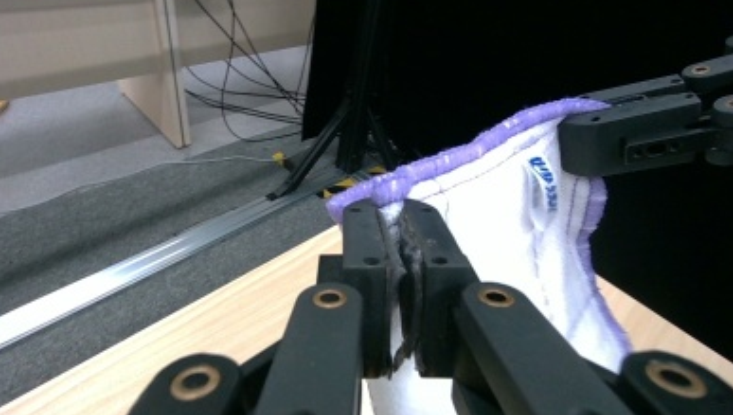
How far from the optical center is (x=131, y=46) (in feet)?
4.263

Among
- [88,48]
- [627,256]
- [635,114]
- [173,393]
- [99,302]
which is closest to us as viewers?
[173,393]

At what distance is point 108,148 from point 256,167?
56.5cm

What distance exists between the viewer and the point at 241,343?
37.6 cm

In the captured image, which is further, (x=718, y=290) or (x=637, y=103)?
(x=718, y=290)

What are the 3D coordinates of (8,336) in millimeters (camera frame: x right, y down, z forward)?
(-849, 306, 945)

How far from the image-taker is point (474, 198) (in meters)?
0.120

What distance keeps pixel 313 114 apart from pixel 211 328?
3.876ft

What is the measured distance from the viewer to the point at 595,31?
35.27 inches

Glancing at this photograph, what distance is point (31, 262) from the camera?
111.2 centimetres

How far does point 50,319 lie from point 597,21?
4.773ft

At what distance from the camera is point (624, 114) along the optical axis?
130 mm

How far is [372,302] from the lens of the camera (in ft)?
0.253

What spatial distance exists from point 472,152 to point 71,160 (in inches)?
68.33

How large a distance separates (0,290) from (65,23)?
29.77 inches

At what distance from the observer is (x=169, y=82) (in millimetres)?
1450

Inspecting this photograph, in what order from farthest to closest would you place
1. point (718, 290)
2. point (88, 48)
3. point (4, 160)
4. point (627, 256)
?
point (4, 160) → point (88, 48) → point (627, 256) → point (718, 290)

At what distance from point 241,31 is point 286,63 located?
73.8 cm

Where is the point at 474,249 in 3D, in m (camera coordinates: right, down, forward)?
(0.032, 0.012, 0.124)

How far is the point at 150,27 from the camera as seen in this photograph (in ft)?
4.293

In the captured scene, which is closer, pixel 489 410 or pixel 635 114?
pixel 489 410

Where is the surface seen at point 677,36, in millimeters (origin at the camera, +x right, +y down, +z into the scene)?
(601, -330, 804)

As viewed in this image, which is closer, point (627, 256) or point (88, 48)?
point (627, 256)
